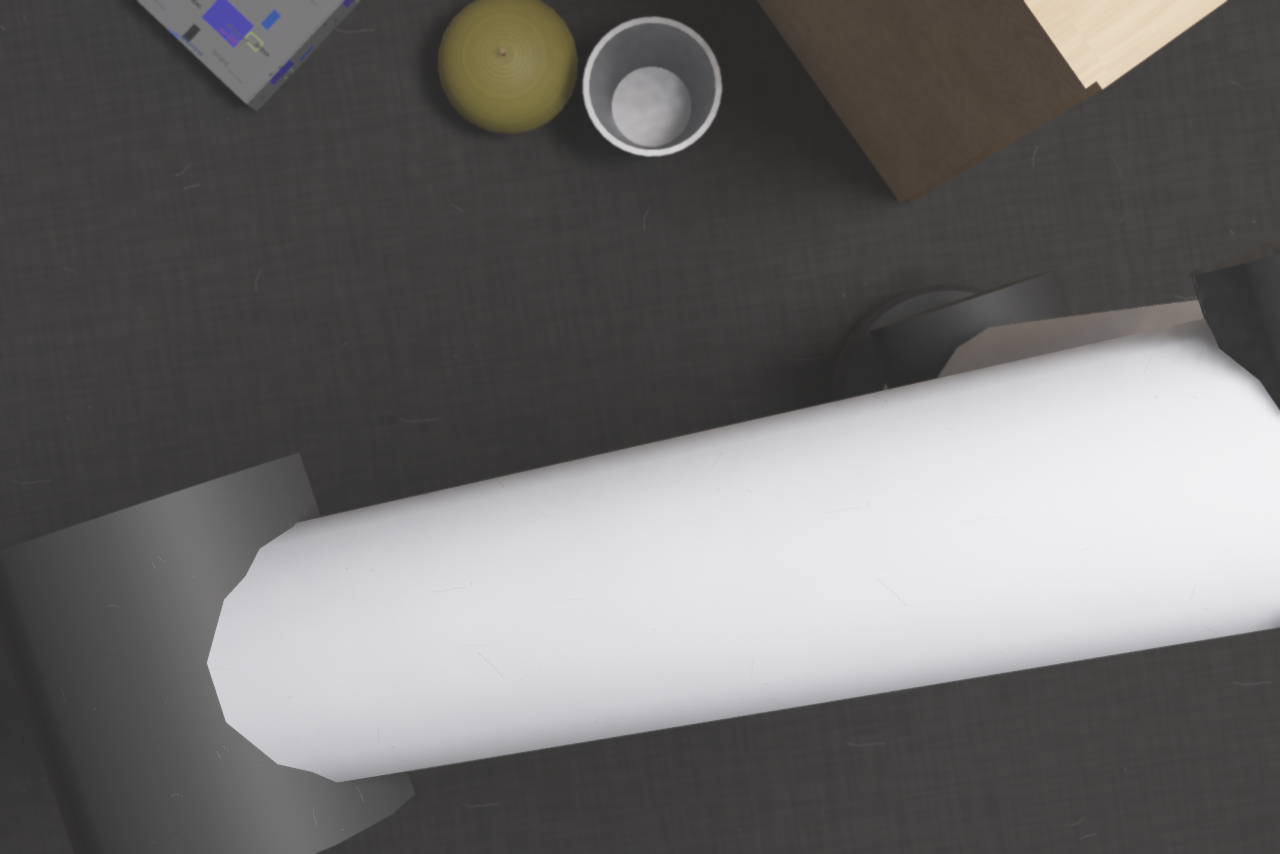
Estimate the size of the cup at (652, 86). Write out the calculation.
Actual size ≈ 7.4 cm
Opposite edges: (583, 86), (720, 86)
Size in pixels = 720 - 583 = 137 px
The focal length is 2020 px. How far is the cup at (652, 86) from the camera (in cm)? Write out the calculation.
Distance from the camera = focal length * actual size / size in pixels = 2020 * 7.4 / 137 = 109.1 cm
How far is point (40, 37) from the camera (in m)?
1.18
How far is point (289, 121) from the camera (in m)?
1.18
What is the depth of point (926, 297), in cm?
115.0
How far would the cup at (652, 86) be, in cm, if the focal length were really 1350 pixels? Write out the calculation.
Distance from the camera = focal length * actual size / size in pixels = 1350 * 7.4 / 137 = 72.9 cm
